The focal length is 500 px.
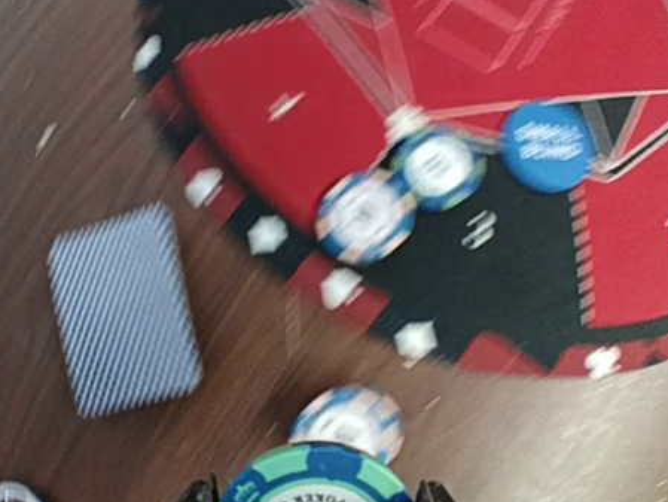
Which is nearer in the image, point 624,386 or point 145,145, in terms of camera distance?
point 624,386

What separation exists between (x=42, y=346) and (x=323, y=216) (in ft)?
0.532

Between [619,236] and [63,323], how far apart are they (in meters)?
0.278

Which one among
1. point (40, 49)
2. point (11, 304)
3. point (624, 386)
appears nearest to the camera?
point (624, 386)

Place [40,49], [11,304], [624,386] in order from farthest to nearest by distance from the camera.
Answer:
[40,49] → [11,304] → [624,386]

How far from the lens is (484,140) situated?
0.789ft

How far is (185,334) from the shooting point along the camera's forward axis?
21.3 centimetres

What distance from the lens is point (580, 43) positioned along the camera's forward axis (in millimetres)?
252

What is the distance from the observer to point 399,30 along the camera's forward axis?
0.842ft

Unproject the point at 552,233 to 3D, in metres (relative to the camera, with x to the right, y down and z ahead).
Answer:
(0.107, -0.009, 0.229)

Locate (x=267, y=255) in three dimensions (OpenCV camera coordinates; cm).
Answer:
(-3.1, 0.2, 23.3)

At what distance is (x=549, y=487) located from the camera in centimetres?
20.5

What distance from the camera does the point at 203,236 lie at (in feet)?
0.782

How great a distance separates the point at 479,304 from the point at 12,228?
25.3 cm

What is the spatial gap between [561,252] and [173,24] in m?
0.248

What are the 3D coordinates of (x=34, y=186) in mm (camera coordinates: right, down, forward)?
(-170, -37, 250)

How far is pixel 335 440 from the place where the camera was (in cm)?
19.0

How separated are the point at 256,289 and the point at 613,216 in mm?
183

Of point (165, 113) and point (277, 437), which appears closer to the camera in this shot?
point (277, 437)

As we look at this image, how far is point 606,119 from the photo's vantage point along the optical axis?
0.241 m

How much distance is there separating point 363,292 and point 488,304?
5.8cm

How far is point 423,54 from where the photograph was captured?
253 mm

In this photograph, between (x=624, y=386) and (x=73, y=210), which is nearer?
(x=624, y=386)
